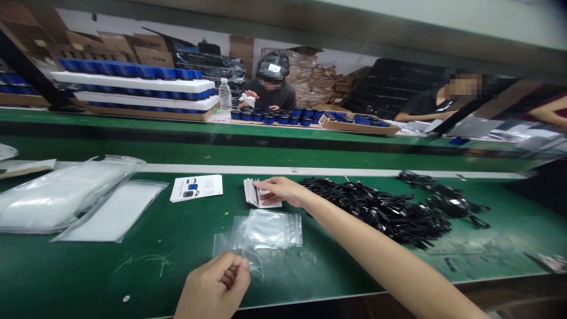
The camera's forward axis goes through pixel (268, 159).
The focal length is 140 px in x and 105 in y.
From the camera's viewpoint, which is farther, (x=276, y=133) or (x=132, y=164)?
(x=276, y=133)

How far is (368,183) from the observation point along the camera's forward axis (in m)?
0.426

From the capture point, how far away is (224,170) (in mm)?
400

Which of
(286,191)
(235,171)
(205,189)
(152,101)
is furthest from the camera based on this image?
(152,101)

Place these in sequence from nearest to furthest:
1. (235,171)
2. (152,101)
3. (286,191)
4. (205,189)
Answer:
(286,191), (205,189), (235,171), (152,101)

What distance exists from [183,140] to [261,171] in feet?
1.807

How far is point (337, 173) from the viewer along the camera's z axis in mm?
445

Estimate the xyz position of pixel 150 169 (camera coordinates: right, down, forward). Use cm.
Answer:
(-31.9, 3.6, 37.6)

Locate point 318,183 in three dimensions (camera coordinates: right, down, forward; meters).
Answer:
(0.143, 0.091, 0.389)

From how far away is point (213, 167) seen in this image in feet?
1.352

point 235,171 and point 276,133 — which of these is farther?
point 276,133

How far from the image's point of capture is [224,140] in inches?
41.22

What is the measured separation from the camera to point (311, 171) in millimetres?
446

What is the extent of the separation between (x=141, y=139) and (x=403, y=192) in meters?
1.028

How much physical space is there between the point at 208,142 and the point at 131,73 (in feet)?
1.609

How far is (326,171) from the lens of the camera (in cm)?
44.5

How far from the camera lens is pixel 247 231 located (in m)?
0.269

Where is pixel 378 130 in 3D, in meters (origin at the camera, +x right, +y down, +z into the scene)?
(0.626, -0.218, 0.782)

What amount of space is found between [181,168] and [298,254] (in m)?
0.382

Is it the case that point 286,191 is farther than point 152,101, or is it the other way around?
point 152,101

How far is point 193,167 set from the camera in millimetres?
403

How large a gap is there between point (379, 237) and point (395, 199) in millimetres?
195

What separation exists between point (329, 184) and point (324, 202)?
0.176 m
